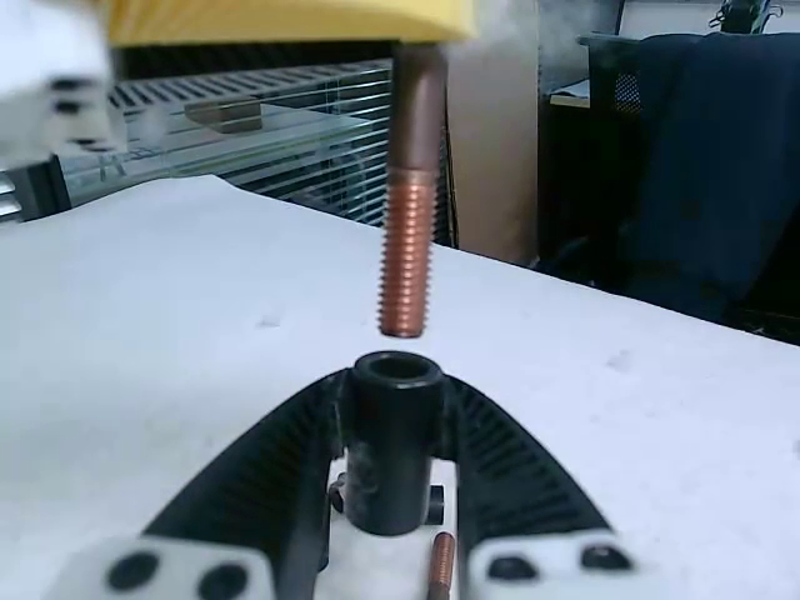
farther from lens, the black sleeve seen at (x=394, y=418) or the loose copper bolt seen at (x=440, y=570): The loose copper bolt
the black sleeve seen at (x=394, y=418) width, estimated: 2 cm
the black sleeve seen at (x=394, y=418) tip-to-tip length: 4 cm
